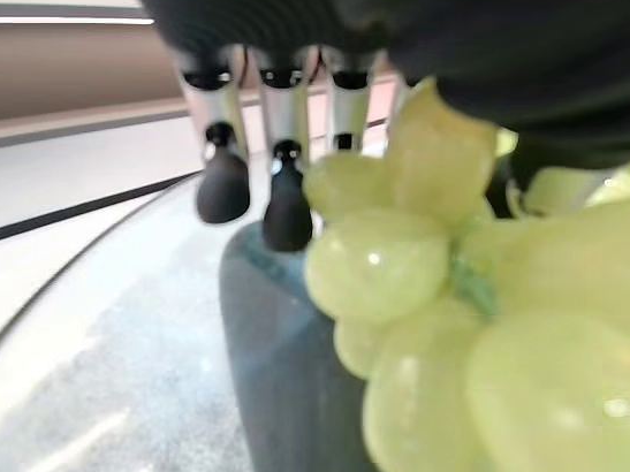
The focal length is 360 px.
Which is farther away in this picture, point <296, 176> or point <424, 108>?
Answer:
point <296, 176>
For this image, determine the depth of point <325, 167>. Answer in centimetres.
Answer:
9.5
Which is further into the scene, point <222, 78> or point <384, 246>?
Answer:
point <222, 78>
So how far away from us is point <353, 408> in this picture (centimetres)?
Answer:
11.0
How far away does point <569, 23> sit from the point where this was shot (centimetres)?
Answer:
4.1
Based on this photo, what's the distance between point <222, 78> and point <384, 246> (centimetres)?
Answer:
6.5
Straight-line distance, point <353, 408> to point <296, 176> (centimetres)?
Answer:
7.5
